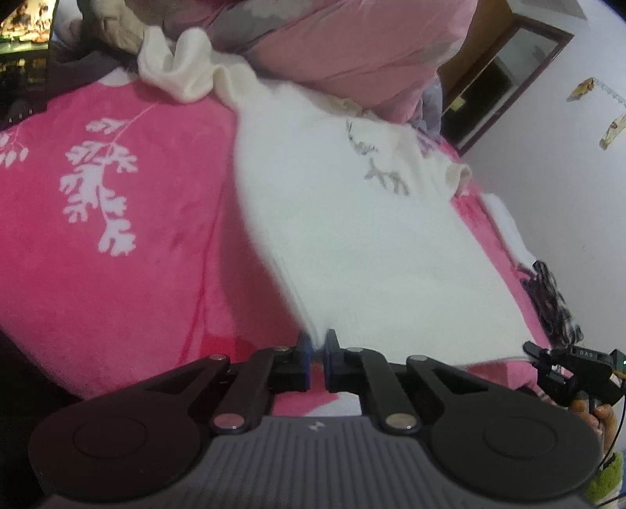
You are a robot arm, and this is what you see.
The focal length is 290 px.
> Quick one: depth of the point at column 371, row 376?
Approximately 8.2 centimetres
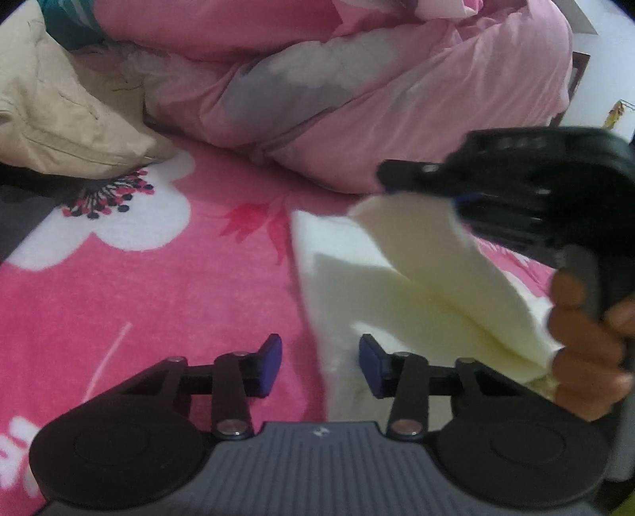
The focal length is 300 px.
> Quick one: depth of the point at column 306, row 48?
Approximately 22.6 centimetres
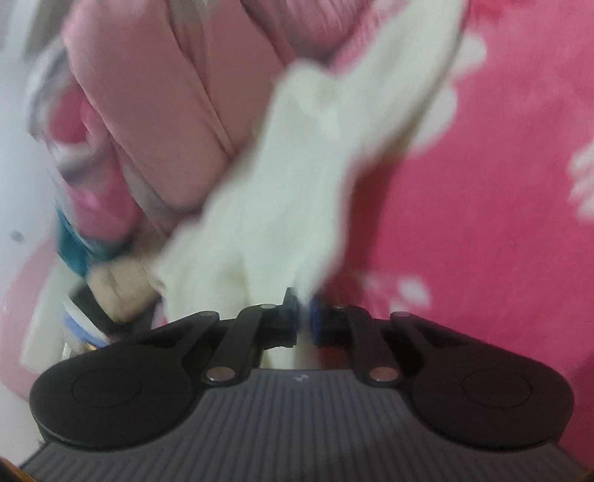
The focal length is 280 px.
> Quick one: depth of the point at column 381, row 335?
Approximately 7.9 centimetres
